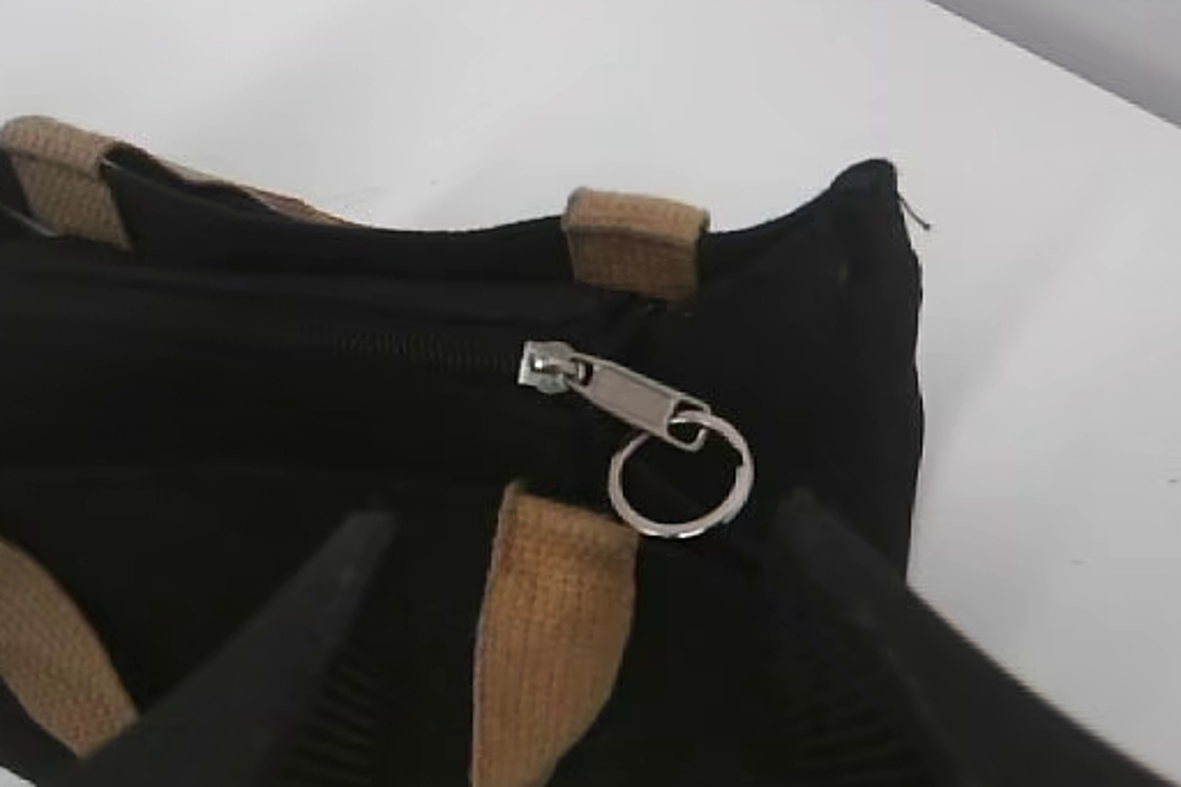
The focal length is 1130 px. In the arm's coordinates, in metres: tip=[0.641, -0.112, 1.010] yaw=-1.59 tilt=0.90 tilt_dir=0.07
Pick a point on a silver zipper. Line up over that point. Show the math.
Silver zipper: pixel (554, 368)
Where the gripper would land: (642, 740)
Error right in the picture ≈ -0.009 m
Error up in the picture ≈ 0.052 m
Picture right, in the arm's axes = (cos(yaw), sin(yaw)) = (cos(-1.59), sin(-1.59)) = (-0.019, -1.000)
Picture up, in the arm's axes = (-sin(yaw), cos(yaw)) = (1.000, -0.019)
Move = error right × picture right + error up × picture up = -0.009 × (-0.019, -1.000) + 0.052 × (1.000, -0.019) = (0.052, 0.008) m
Target = tip + move = (0.641, -0.112) + (0.052, 0.008) = (0.693, -0.104) m
Distance to move = √(0.052² + 0.008²) = 0.053 m
Lined up to begin with (within 0.02 m)? 0.053 ≥ 0.02, so no
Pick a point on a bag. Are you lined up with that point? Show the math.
Bag: pixel (282, 534)
Where the gripper would land: (642, 740)
Error right in the picture ≈ -0.063 m
Error up in the picture ≈ 0.035 m
Picture right, in the arm's axes = (cos(yaw), sin(yaw)) = (cos(-1.59), sin(-1.59)) = (-0.019, -1.000)
Picture up, in the arm's axes = (-sin(yaw), cos(yaw)) = (1.000, -0.019)
Move = error right × picture right + error up × picture up = -0.063 × (-0.019, -1.000) + 0.035 × (1.000, -0.019) = (0.036, 0.062) m
Target = tip + move = (0.641, -0.112) + (0.036, 0.062) = (0.677, -0.050) m
Distance to move = √(0.036² + 0.062²) = 0.072 m
Lined up (within 0.02 m)? 0.072 ≥ 0.02, so no
